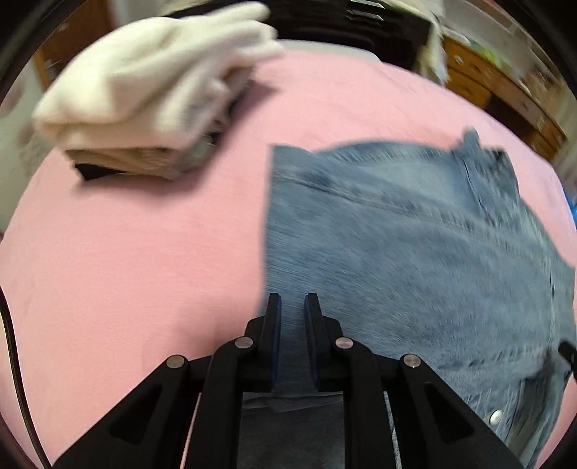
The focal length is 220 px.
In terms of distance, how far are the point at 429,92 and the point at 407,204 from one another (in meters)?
0.37

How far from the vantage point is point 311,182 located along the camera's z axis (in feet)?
0.58

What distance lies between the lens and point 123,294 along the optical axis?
0.16m

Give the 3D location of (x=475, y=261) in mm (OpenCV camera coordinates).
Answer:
(177, 16, 153)

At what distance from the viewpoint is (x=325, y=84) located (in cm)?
29.5

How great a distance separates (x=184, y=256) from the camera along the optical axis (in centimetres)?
17.1

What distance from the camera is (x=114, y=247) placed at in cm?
17.6

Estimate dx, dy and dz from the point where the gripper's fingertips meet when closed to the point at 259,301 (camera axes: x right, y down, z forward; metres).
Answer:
(-0.019, 0.005, 0.021)

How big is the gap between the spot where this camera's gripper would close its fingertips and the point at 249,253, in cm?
5.6

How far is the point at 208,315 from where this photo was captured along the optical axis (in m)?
0.15

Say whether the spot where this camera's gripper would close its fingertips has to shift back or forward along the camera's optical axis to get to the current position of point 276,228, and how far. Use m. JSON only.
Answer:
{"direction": "forward", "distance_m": 0.034}

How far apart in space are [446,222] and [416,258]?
56mm

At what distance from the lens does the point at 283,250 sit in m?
0.16

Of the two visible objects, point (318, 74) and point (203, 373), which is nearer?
point (203, 373)

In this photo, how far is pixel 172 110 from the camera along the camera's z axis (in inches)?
5.70

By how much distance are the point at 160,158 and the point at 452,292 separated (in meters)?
0.29

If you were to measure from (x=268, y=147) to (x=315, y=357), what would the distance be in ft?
0.70

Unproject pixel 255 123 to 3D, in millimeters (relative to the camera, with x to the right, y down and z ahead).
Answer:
(-41, -153, 249)

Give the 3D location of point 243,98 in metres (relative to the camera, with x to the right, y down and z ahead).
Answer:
(-0.069, -0.225, 0.283)

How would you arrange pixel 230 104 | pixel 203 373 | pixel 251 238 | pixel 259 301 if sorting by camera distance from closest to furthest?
pixel 203 373 → pixel 259 301 → pixel 251 238 → pixel 230 104

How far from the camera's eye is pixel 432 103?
289mm

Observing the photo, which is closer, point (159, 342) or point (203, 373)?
point (203, 373)

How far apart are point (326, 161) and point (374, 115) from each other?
0.15 m

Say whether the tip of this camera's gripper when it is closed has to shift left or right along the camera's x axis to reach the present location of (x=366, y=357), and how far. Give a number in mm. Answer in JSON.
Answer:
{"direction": "right", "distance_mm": 28}

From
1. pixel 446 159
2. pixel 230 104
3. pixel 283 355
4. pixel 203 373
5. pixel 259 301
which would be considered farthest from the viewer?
pixel 230 104

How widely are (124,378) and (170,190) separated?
0.623 feet

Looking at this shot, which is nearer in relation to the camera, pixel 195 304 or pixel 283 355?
pixel 283 355
